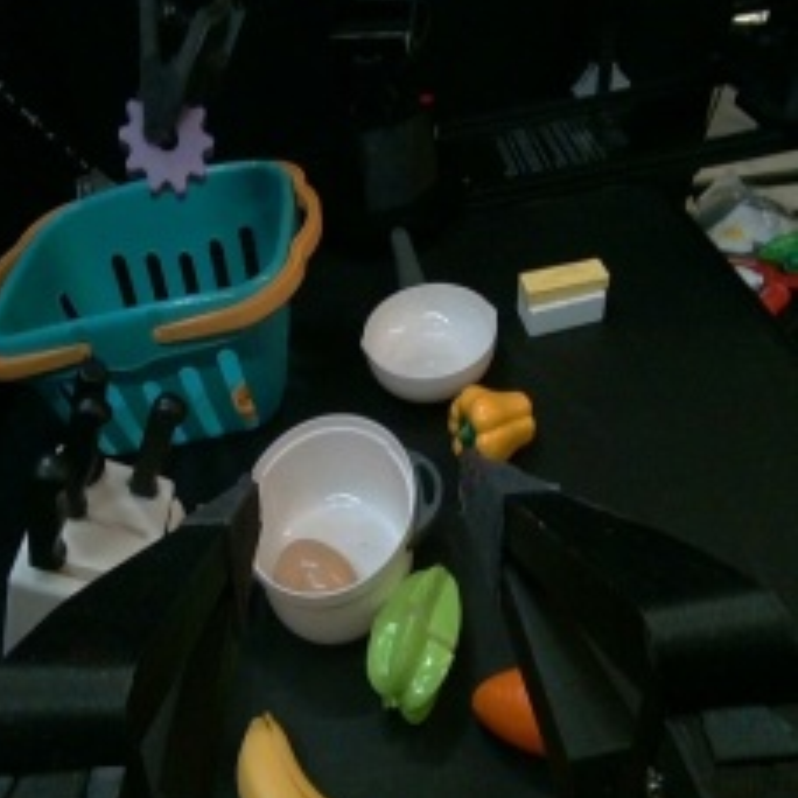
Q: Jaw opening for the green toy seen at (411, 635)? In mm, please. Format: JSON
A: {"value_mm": 48}
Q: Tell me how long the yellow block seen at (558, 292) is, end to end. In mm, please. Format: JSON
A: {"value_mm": 77}
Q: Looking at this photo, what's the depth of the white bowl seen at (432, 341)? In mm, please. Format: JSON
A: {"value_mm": 514}
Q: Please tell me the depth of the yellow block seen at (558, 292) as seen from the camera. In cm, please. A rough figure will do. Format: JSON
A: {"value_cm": 50}
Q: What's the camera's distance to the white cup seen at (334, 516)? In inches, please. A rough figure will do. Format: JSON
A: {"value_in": 16}
